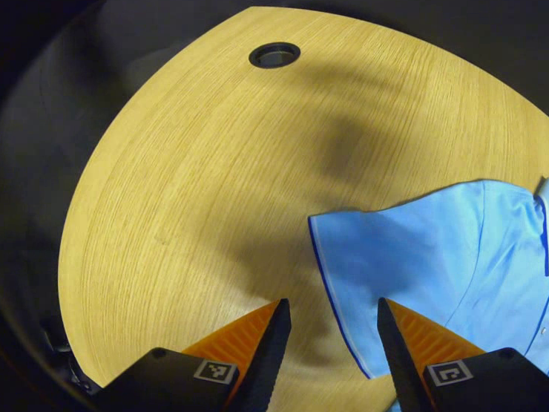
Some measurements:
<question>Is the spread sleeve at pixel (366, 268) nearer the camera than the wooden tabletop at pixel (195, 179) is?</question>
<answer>yes</answer>
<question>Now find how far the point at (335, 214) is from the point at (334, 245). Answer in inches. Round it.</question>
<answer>1 inch</answer>
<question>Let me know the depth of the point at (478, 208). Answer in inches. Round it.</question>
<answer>6 inches</answer>
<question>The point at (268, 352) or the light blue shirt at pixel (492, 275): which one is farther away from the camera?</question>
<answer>the light blue shirt at pixel (492, 275)</answer>
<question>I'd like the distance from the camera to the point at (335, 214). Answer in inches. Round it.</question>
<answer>6 inches</answer>
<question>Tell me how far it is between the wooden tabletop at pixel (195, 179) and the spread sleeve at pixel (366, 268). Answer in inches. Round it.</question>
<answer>6 inches</answer>
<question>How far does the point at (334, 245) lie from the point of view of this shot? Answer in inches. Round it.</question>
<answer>6 inches</answer>
